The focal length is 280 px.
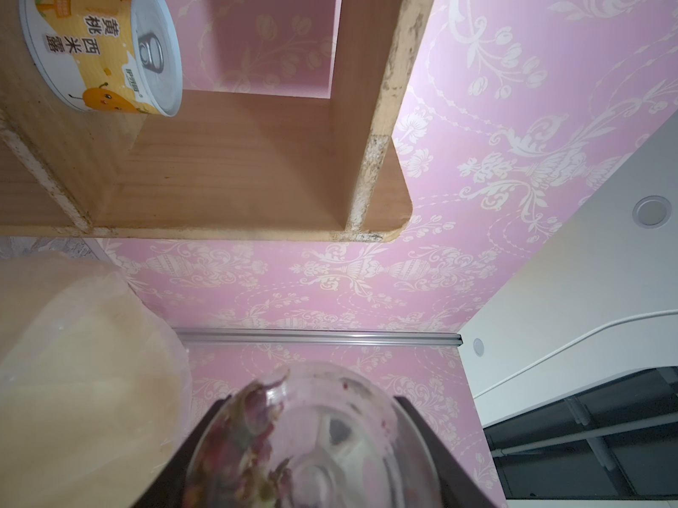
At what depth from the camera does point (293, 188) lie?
25.9 cm

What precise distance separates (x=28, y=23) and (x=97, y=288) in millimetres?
147

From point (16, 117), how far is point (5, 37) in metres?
0.038

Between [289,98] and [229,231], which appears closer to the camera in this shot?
[229,231]

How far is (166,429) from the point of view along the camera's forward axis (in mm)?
246

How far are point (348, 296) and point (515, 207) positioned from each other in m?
0.415

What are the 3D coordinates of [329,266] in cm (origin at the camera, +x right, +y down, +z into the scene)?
(-2.8, 2.8, 67.4)

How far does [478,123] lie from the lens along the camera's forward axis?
44.1 cm

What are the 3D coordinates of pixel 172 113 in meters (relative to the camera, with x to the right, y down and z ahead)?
(-0.130, -0.102, 0.208)

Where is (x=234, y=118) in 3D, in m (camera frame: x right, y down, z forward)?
(-0.117, -0.140, 0.303)

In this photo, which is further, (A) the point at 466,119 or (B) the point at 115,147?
(A) the point at 466,119

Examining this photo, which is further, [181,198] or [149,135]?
[149,135]

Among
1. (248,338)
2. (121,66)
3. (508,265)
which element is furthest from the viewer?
(248,338)

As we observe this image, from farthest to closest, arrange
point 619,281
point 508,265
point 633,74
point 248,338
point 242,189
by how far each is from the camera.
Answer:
1. point 619,281
2. point 248,338
3. point 508,265
4. point 633,74
5. point 242,189

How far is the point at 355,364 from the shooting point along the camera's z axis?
0.909 metres

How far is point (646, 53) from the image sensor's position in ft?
1.299

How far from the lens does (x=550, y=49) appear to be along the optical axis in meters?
0.377

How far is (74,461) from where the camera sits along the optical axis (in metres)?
0.220

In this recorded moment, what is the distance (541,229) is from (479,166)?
249 millimetres

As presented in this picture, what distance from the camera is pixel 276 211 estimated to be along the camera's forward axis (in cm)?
24.1

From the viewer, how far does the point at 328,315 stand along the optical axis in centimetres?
84.8

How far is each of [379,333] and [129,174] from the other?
0.843 meters

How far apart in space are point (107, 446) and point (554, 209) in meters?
0.756
